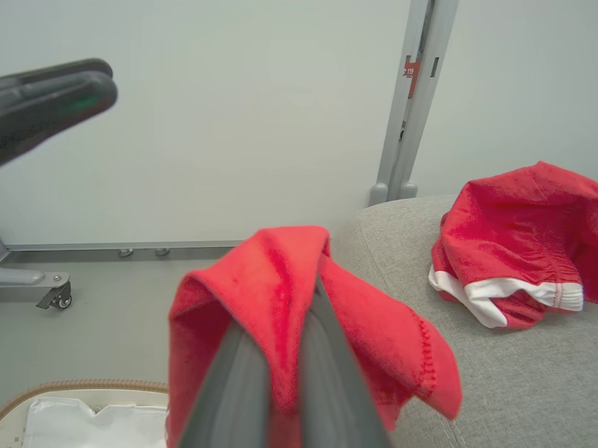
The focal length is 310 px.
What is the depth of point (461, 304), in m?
0.268
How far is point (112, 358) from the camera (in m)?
0.595
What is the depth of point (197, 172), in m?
0.670
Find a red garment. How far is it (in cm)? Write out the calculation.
Location: (543, 246)
Opposite edges: (517, 169), (554, 311)
Apparent size = sqrt((554 - 517)^2 + (311 - 169)^2) = 147 px
Actual size ≈ 11.6 cm
Distance = focal length * actual size / apparent size = 310 * 11.6 / 147 = 24.5 cm
